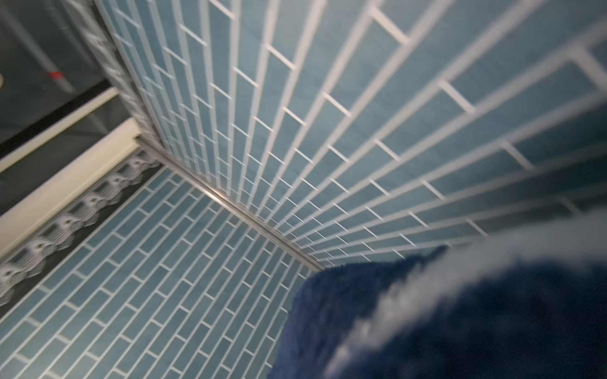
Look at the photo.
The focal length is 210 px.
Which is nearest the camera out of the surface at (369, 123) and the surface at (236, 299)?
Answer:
the surface at (369, 123)
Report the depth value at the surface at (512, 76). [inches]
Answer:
6.2 inches
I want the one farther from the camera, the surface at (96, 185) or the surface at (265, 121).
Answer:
the surface at (96, 185)
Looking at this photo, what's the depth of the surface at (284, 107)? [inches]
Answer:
11.9 inches
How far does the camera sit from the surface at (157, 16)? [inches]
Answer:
11.6 inches
